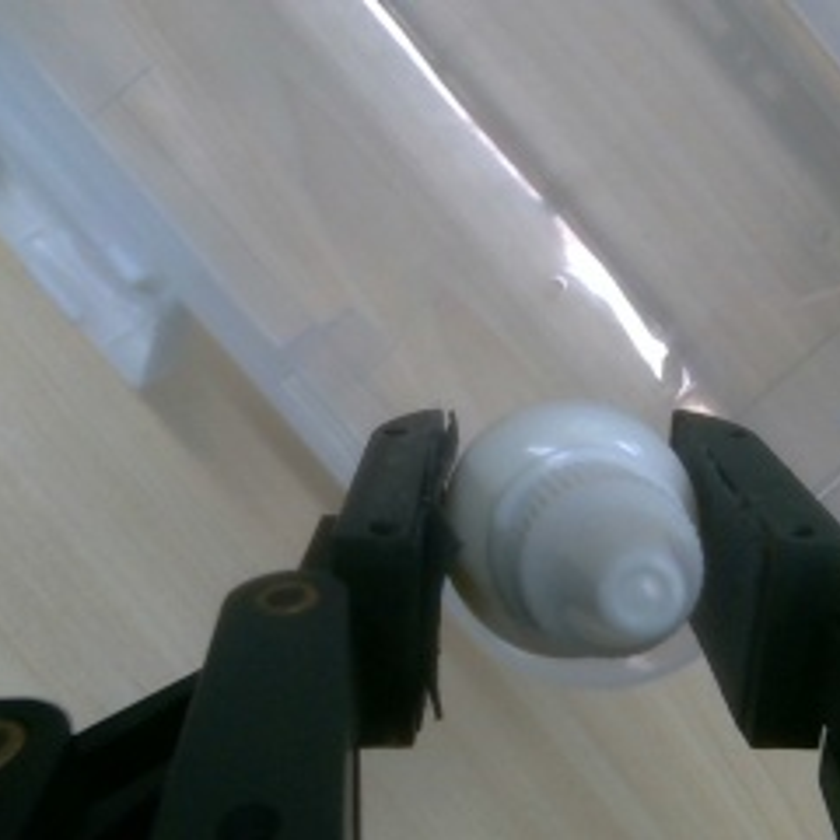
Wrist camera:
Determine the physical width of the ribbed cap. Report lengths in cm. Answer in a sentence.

The ribbed cap is approximately 3 cm in width.

